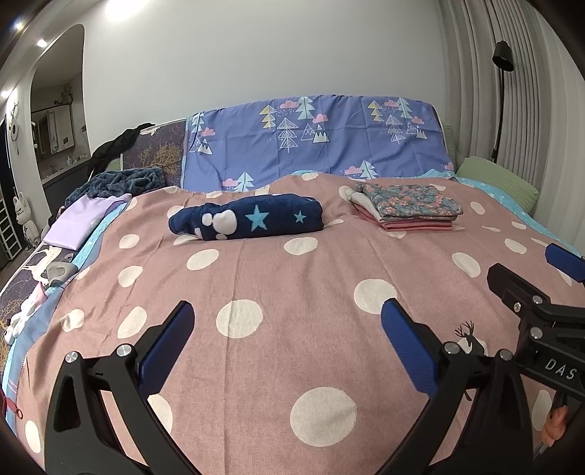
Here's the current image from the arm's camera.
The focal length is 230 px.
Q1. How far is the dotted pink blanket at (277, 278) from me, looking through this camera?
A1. 14.7 in

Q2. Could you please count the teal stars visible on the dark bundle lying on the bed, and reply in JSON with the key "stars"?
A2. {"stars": 2}

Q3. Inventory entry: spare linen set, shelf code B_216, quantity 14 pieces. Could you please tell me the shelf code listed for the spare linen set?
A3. The shelf code listed is B_216.

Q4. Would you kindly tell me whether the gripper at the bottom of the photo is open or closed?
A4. The gripper is open, with its fingers spread wide apart.

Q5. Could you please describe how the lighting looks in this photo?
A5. The room is brightly and evenly lit, so the scene is easy to see.

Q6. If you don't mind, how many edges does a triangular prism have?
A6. Nine edges

